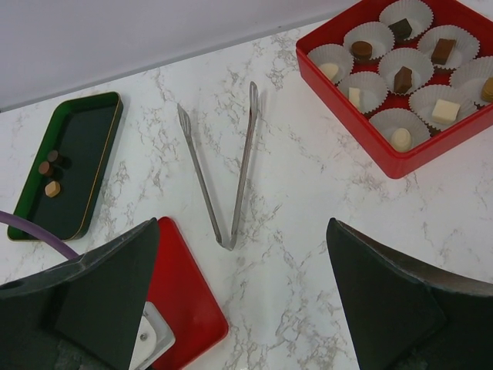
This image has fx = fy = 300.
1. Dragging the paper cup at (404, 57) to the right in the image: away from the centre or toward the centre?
away from the centre
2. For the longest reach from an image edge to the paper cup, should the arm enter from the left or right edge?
left
